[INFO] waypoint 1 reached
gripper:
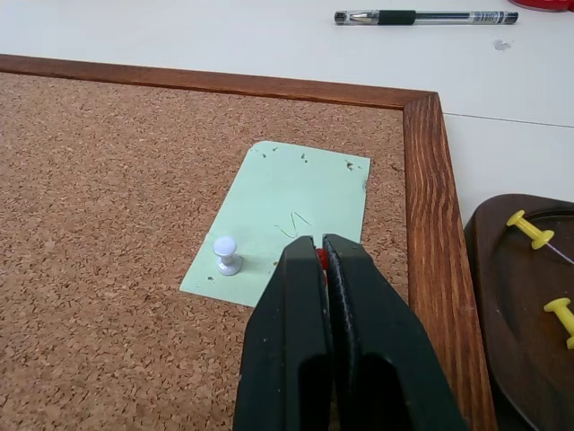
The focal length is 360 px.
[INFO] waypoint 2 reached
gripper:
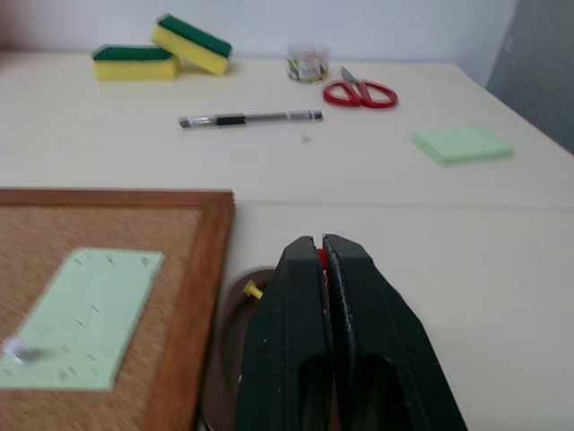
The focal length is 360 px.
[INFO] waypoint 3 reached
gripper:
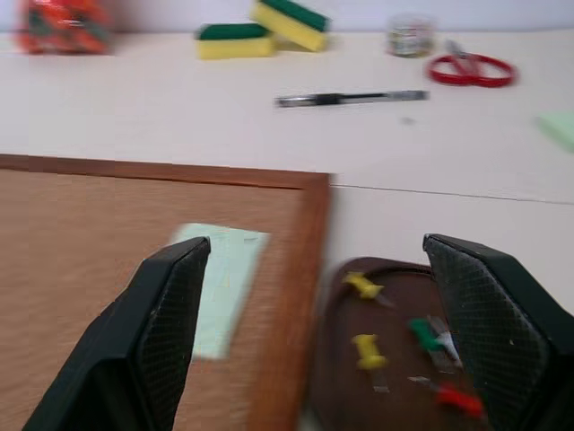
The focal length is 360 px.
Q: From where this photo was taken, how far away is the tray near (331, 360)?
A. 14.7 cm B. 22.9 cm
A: A.
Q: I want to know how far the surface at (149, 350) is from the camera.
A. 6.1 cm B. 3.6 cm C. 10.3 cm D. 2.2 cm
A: A.
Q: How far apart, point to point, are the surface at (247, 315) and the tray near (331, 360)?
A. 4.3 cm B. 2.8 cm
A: A.
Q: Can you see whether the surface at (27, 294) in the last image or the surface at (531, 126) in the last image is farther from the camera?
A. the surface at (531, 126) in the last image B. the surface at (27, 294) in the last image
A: A.
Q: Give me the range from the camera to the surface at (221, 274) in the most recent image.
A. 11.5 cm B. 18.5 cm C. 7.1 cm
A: B.
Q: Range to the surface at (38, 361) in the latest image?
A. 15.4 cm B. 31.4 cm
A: A.
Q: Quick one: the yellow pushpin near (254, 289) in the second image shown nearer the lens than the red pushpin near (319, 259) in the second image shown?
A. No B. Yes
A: A.
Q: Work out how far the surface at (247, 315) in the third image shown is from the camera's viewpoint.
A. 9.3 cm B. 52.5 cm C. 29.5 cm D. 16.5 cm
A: D.
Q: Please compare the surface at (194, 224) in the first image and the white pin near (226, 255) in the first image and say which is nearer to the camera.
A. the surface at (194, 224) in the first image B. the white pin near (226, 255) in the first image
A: B.
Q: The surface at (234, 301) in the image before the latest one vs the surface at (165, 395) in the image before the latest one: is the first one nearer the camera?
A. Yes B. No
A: B.
